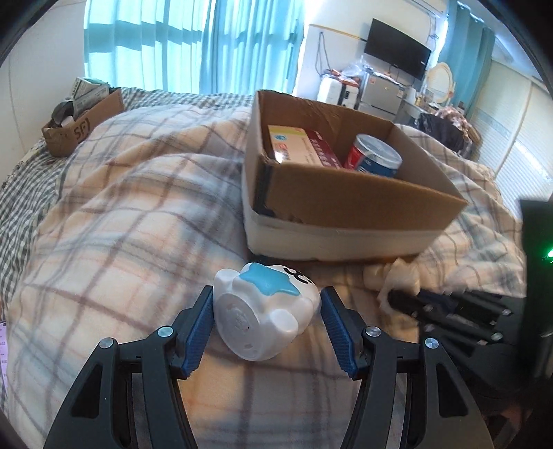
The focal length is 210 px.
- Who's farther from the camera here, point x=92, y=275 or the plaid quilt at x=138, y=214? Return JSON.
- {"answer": "plaid quilt at x=138, y=214"}
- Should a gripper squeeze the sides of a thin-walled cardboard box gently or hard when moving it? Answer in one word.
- Gently
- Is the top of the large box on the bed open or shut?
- It is open.
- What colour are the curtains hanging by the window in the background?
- The curtains are light blue.
